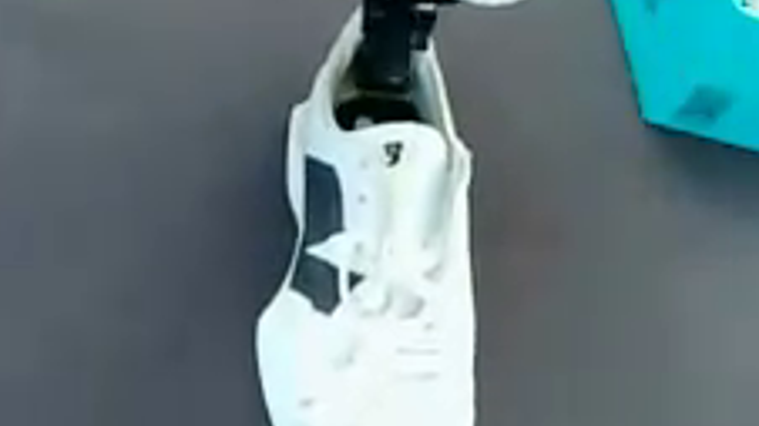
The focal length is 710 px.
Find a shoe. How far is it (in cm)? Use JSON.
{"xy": [364, 333], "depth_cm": 33.3}
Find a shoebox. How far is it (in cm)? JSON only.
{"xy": [723, 72], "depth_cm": 44.2}
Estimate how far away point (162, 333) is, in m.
0.397
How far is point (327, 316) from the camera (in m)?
0.347
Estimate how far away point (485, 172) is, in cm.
46.9
